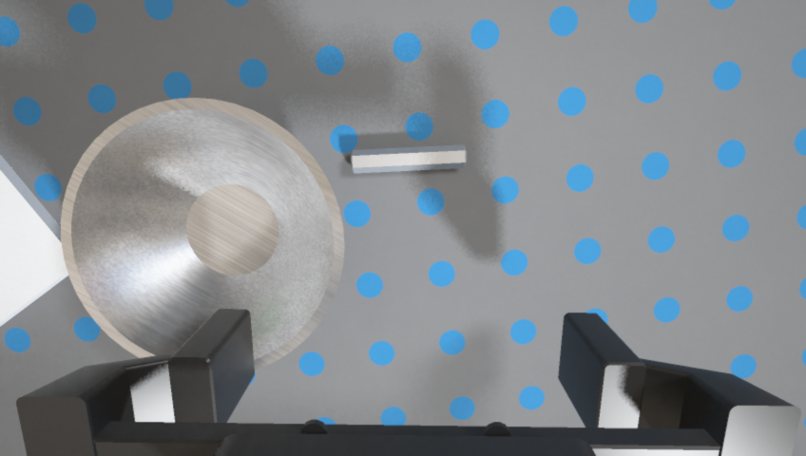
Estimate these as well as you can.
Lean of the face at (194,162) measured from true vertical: 46°
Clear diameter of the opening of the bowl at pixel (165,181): 8 centimeters
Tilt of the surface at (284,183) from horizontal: 45°
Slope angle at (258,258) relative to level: 0°
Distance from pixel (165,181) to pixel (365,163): 7 centimeters
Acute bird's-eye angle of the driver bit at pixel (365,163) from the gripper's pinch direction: 3°
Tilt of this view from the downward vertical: 9°
